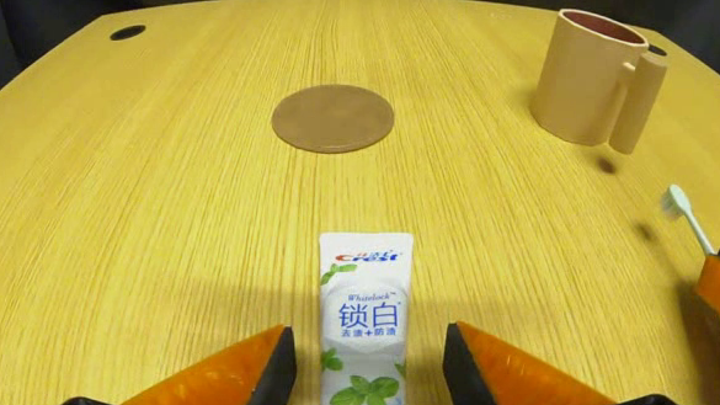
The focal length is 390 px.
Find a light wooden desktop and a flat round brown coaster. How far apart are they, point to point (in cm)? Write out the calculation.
Light wooden desktop: at (108, 217), depth ≈ 21.3 cm
Flat round brown coaster: at (331, 117), depth ≈ 30.5 cm
Offset in the image plane ≈ 16.1 cm
Depth offset = 30.5 − 21.3 = 9.2 cm
Total distance = √(offset in the image plane² + depth offset²) = √(16.1² + 9.2²) = 18.5 cm
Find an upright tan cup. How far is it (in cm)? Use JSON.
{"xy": [585, 92], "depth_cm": 25.4}
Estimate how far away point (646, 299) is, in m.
0.180
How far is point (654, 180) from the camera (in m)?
0.262
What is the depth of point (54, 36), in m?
0.486
